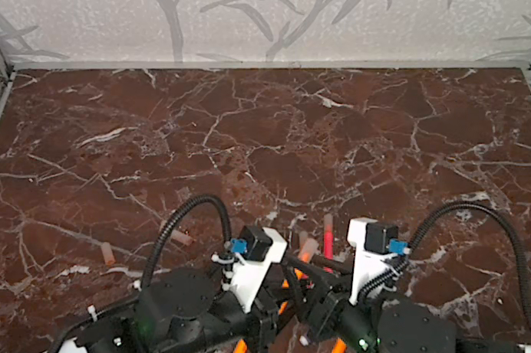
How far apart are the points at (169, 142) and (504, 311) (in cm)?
65.6
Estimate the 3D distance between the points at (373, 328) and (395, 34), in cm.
77.1
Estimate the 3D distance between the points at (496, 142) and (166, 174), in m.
0.647
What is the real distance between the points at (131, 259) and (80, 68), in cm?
48.8
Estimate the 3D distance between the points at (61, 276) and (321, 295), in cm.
49.8
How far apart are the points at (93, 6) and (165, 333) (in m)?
0.771
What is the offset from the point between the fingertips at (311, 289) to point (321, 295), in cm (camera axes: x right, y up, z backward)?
0.2, 2.0, 8.3
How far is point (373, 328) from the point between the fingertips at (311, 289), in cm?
12.1
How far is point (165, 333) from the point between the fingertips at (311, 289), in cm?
21.2
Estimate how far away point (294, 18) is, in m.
1.199
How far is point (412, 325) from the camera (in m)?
0.527
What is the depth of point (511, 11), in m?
1.181
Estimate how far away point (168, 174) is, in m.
1.059
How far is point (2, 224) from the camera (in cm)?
99.7
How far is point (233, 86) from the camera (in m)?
1.206
